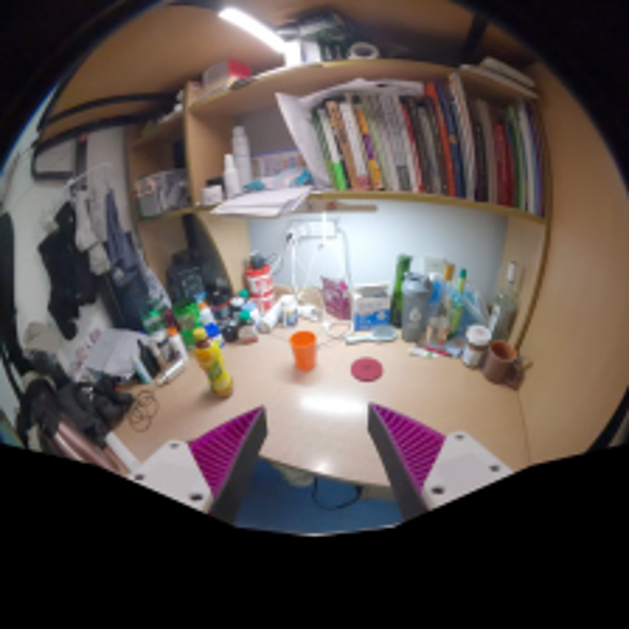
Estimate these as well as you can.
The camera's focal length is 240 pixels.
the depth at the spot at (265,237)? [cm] 99 centimetres.
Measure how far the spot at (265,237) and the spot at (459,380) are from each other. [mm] 900 millimetres or so.
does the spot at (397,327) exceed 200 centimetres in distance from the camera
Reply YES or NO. NO
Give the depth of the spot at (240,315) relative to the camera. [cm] 79 centimetres or so.
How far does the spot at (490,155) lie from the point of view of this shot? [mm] Looks like 361 millimetres.
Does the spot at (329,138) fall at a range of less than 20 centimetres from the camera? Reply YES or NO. NO
